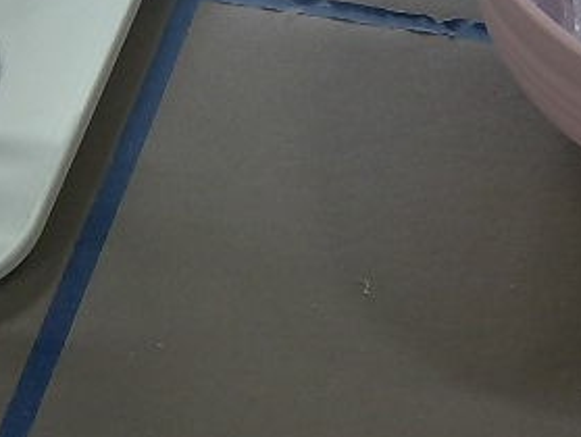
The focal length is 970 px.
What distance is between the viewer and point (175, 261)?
1.106 feet

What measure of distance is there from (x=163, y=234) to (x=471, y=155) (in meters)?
0.114

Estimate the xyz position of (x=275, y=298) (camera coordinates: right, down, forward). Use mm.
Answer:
(-5, 27, 327)

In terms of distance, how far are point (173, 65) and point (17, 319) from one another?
0.116m

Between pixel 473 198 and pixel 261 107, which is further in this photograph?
pixel 261 107

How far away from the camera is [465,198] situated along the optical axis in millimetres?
340

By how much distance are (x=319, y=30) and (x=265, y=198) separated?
80 mm

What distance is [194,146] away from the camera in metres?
0.361

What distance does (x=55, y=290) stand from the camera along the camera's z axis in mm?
335

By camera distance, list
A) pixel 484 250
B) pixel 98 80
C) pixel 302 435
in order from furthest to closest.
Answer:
pixel 98 80
pixel 484 250
pixel 302 435

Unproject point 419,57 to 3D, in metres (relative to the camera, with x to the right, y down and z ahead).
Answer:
(0.050, -0.063, 0.374)

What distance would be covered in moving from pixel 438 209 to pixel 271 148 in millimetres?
66

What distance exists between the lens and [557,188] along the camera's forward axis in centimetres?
34.0

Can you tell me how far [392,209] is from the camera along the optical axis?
1.118 ft

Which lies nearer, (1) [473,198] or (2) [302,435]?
(2) [302,435]

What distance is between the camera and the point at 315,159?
0.354 meters

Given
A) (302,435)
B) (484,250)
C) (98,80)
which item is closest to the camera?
(302,435)

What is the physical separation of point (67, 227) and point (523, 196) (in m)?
0.162

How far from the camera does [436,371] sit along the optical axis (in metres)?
0.310

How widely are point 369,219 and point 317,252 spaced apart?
0.073 ft

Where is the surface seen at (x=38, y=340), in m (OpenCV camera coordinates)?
(-0.083, 0.040, 0.326)

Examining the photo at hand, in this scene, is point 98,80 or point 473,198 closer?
point 473,198

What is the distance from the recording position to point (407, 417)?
0.303m
